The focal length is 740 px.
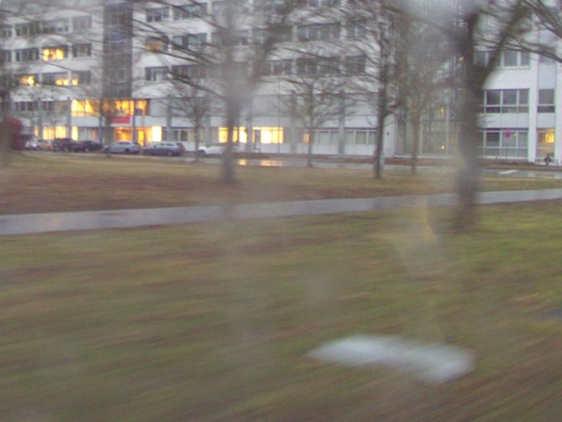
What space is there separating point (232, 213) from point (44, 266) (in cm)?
702

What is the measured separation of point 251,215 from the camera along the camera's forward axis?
45.5ft

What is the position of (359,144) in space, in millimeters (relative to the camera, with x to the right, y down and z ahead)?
(7769, -6697, 80335)

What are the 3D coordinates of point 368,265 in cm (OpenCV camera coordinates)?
(91, 56, 864)

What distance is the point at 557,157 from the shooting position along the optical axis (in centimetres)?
7274

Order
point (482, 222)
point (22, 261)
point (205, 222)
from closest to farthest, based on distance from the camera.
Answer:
1. point (22, 261)
2. point (205, 222)
3. point (482, 222)

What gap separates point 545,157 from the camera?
69747 millimetres

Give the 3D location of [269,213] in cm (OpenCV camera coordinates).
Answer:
(-26, 5, 1421)

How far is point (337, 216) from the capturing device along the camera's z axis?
562 inches

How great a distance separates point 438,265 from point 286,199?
950 cm

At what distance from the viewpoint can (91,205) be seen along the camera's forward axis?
1441 centimetres

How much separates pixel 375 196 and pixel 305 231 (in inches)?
330

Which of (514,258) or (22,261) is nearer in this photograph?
(22,261)

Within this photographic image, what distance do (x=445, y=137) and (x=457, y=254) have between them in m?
73.3

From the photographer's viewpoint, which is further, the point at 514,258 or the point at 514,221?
the point at 514,221

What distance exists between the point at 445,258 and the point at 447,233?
9.66ft

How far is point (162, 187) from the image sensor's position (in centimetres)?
2052

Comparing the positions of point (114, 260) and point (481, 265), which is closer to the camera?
point (114, 260)

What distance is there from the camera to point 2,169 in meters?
25.6

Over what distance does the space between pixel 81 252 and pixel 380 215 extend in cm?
743

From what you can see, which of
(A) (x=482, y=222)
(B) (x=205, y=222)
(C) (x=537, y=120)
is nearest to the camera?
(B) (x=205, y=222)

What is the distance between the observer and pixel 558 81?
7239 centimetres

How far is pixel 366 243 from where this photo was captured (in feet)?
33.9
